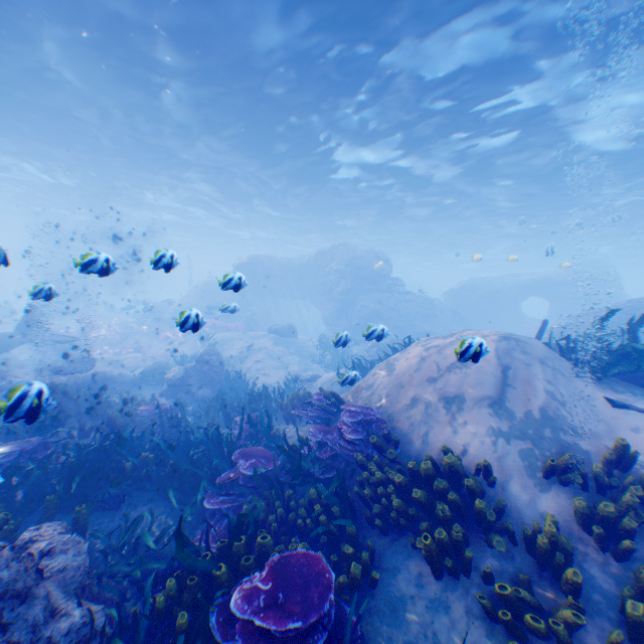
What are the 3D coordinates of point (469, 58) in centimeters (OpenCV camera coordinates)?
(493, -880, 1077)

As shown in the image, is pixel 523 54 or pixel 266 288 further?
pixel 266 288

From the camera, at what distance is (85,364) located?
14.6 meters

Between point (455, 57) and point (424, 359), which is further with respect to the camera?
point (455, 57)

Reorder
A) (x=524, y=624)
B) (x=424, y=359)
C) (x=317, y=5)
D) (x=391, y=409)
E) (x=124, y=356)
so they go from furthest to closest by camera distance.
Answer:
1. (x=124, y=356)
2. (x=317, y=5)
3. (x=424, y=359)
4. (x=391, y=409)
5. (x=524, y=624)

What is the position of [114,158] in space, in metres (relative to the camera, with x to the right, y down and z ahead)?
(-12.95, -10.19, 20.06)

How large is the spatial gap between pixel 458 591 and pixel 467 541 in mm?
605

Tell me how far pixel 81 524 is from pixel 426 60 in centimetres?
1533

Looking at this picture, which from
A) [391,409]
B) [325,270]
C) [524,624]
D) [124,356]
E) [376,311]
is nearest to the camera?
[524,624]

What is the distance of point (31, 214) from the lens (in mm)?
35656

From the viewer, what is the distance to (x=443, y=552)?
429cm

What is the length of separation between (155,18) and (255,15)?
3161 millimetres

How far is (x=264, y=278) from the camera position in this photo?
1126 inches

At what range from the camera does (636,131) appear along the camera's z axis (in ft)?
46.5

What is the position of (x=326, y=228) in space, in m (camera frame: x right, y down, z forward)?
(0.48, -9.89, 34.22)

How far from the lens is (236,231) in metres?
38.1

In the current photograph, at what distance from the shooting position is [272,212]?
29578 millimetres

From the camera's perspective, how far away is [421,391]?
6.71m

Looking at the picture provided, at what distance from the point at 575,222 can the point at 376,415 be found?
14599 millimetres

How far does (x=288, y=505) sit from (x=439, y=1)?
42.9ft

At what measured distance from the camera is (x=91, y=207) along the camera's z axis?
31.4 metres

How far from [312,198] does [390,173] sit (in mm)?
7315

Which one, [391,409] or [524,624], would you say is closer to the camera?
[524,624]
